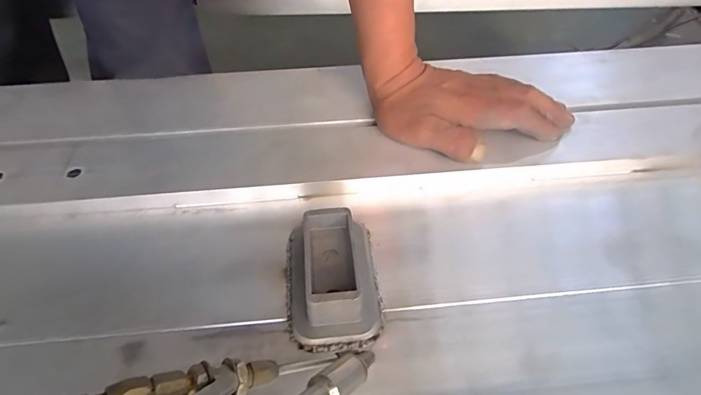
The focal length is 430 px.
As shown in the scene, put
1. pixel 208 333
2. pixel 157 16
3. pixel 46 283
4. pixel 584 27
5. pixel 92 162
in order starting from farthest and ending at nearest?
1. pixel 584 27
2. pixel 157 16
3. pixel 92 162
4. pixel 46 283
5. pixel 208 333

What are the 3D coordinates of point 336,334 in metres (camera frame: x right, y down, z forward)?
(-0.009, 0.086, 0.272)

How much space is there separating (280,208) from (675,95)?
1.370ft

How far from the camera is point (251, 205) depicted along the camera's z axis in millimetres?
356

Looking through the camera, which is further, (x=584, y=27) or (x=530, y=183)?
(x=584, y=27)

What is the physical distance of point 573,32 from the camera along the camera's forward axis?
52.98 inches

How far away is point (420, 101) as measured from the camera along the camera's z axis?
0.36 m

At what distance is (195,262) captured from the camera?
1.084 ft

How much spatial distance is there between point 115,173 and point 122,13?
0.514 feet

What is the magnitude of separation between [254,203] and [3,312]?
182 millimetres

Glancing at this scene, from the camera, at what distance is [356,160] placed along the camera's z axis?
1.225 ft

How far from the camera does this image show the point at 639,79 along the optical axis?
0.47 meters

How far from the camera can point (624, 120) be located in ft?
1.36

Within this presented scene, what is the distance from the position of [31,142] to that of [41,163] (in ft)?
0.10

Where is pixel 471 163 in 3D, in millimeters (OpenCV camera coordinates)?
(102, -29, 364)

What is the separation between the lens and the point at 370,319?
28.5 centimetres

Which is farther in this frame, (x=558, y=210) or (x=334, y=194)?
(x=558, y=210)

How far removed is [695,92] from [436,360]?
0.41m

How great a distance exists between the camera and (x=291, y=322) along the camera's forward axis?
0.921 feet

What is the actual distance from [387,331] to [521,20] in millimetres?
1441

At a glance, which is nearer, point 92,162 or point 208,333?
point 208,333

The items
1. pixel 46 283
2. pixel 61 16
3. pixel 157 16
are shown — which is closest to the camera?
pixel 46 283

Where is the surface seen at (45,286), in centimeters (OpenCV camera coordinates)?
(-21.9, 6.4, 31.0)
